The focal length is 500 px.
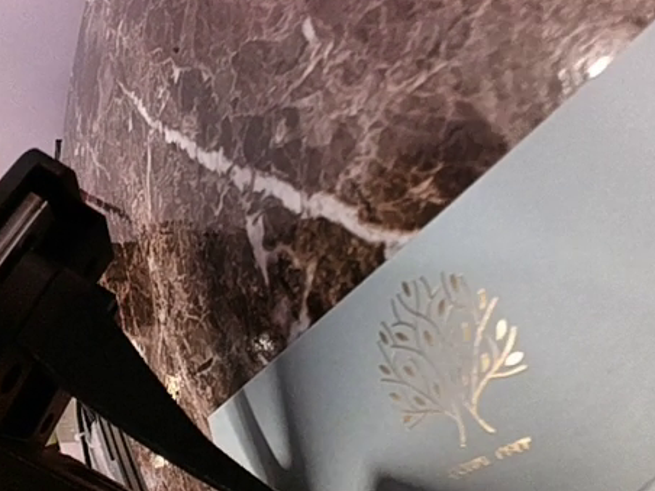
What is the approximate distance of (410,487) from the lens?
8.5 centimetres

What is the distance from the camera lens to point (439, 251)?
3.13 inches

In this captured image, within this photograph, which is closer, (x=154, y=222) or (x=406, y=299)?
(x=406, y=299)

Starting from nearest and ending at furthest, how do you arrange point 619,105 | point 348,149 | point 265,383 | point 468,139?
1. point 619,105
2. point 468,139
3. point 348,149
4. point 265,383

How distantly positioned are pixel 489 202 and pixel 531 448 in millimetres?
38

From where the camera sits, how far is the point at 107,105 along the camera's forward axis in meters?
0.292

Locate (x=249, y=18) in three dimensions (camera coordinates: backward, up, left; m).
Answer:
(-0.135, 0.067, 0.023)

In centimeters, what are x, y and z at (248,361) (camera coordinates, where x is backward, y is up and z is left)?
(-13.8, -3.3, 2.3)

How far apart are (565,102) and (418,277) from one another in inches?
1.49

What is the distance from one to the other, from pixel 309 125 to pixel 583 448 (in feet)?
0.282

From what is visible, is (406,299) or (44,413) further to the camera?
(44,413)

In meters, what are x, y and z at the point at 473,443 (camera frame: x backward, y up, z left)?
(-0.074, -0.032, -0.023)

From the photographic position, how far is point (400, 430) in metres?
0.087

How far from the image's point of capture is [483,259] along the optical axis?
7.3 cm

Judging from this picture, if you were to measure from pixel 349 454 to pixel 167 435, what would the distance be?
0.126 feet

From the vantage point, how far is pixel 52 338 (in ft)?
0.286

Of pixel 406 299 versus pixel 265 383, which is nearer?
pixel 406 299

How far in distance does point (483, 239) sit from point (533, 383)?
0.90 inches

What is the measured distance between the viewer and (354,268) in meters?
0.100

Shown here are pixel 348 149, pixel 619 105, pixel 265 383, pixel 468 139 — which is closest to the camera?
pixel 619 105

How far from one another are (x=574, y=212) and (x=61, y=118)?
0.622 m

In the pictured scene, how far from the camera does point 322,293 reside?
4.27 inches

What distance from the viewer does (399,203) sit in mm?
89
